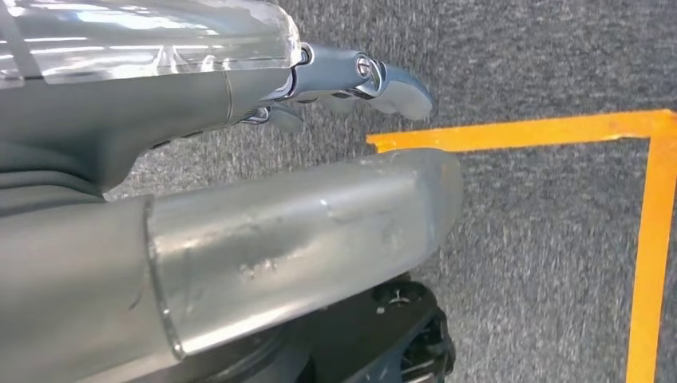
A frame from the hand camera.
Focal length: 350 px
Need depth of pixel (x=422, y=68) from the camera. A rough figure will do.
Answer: The camera is 66 centimetres from pixel (x=422, y=68).
